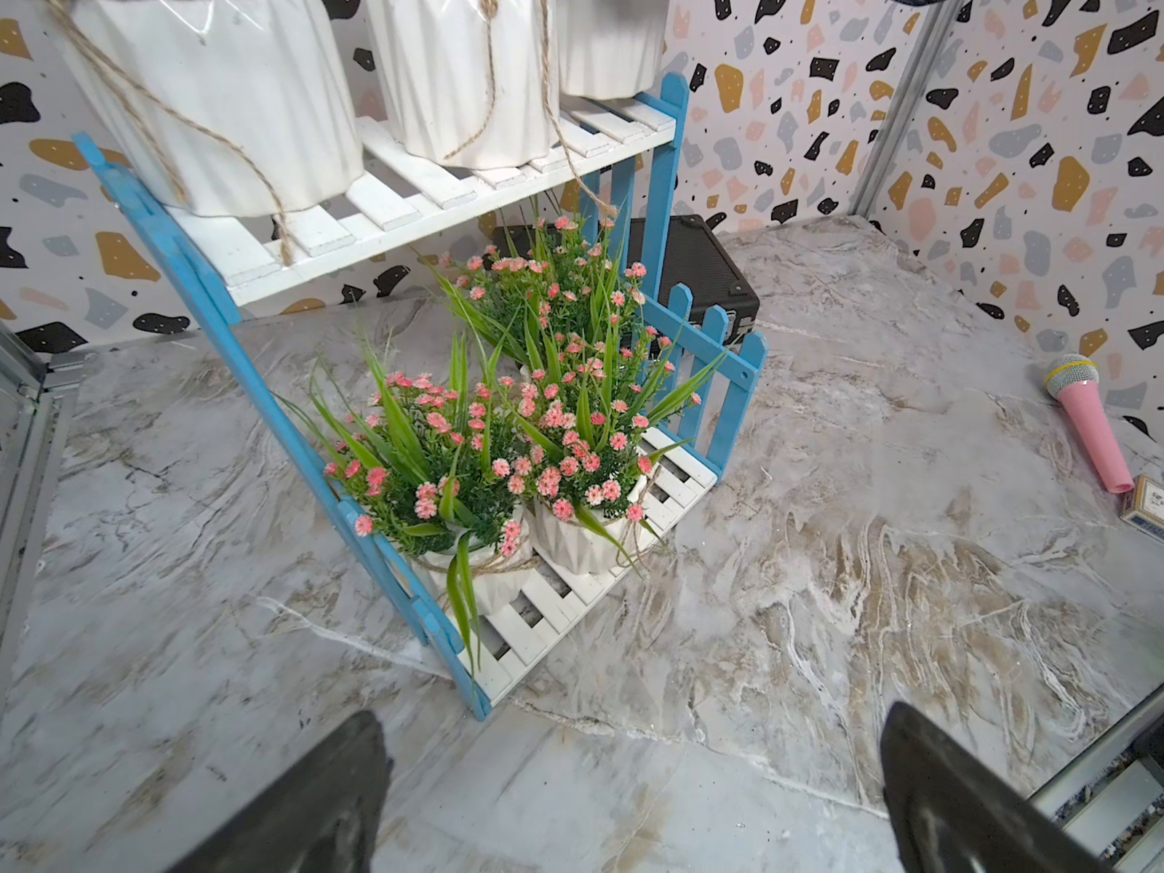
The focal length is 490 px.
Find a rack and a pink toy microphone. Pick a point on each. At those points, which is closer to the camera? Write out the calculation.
Rack: pixel (226, 270), depth ≈ 18.5 cm
Pink toy microphone: pixel (1070, 383), depth ≈ 60.4 cm
Depths: 18.5 < 60.4
Closer: rack
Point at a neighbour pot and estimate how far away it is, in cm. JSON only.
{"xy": [241, 65], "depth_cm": 17.4}
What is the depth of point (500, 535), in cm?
27.5
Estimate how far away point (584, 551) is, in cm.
36.6
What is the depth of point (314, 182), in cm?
21.0
